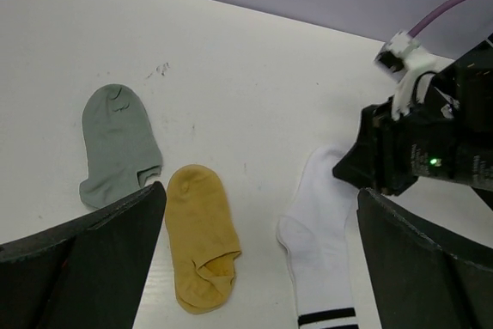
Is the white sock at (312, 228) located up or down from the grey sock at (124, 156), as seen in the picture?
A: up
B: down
B

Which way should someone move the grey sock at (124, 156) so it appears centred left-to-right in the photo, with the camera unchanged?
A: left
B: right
B

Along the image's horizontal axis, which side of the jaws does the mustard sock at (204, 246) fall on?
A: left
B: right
A

